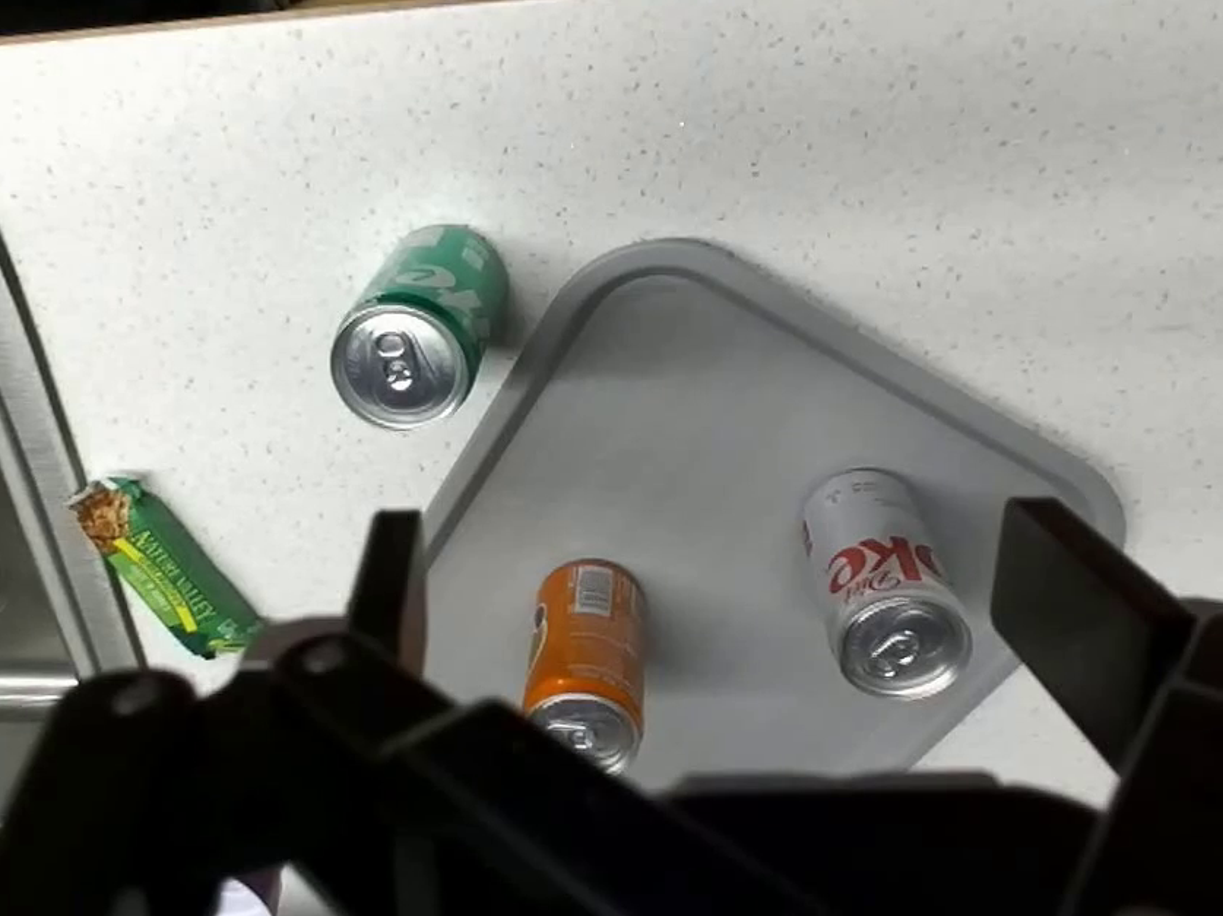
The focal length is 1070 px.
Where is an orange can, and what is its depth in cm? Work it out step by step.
Pixel: (589, 636)
Opposite edges: (529, 664), (643, 666)
Span in pixels = sqrt((643 - 529)^2 + (666 - 664)^2) = 114 px
True span: about 5.6 cm
Distance = focal length * true span / span in pixels = 1070 * 5.6 / 114 = 52.6 cm
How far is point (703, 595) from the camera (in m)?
0.571
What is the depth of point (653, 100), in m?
0.455
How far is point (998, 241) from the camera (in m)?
0.467
